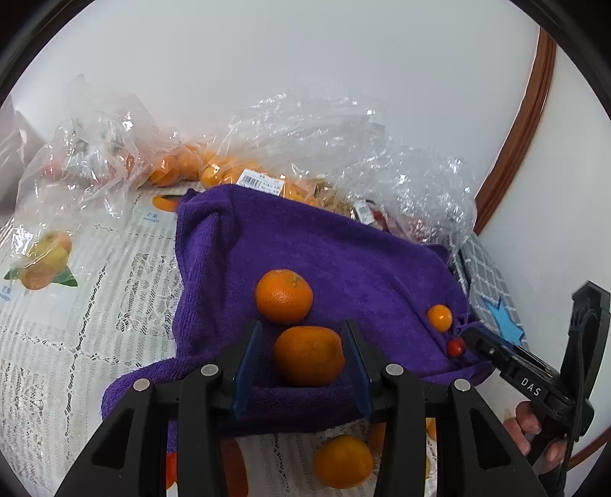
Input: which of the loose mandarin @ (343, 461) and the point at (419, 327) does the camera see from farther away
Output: The point at (419, 327) is the farther one.
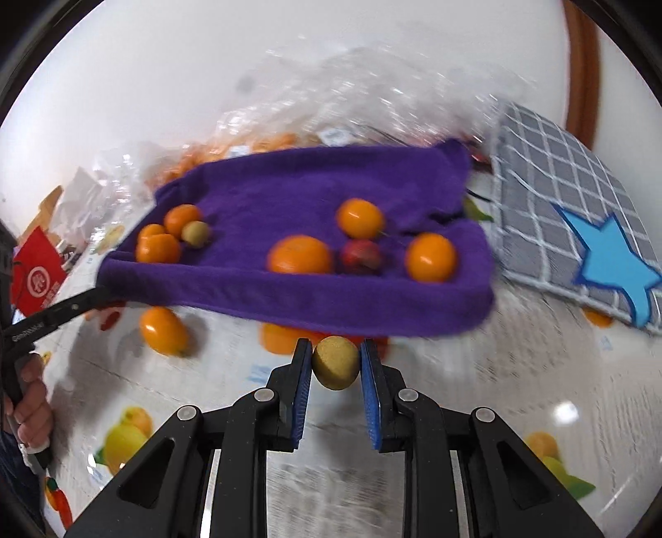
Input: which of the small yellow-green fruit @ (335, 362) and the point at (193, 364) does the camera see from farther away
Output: The point at (193, 364) is the farther one.
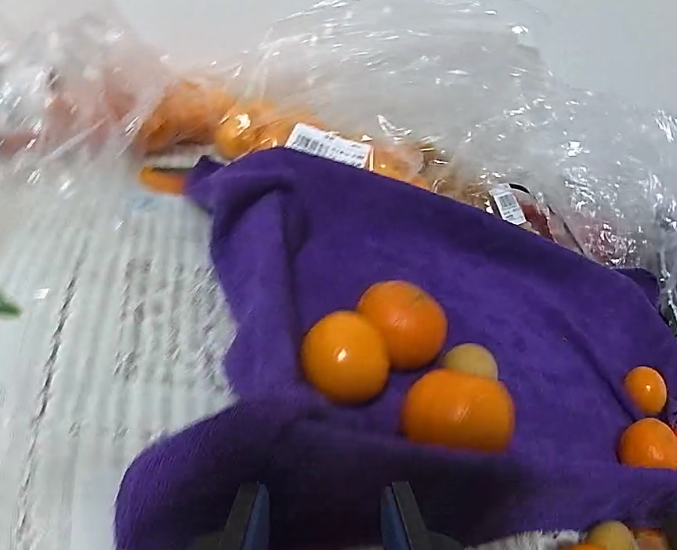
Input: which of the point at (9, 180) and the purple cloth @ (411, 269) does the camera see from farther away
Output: The purple cloth @ (411, 269) is the farther one.
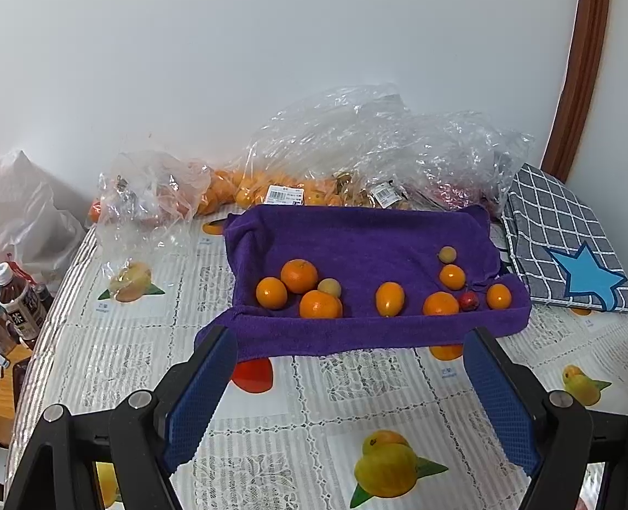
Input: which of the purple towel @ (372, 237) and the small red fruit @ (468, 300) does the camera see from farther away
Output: The purple towel is the farther one.
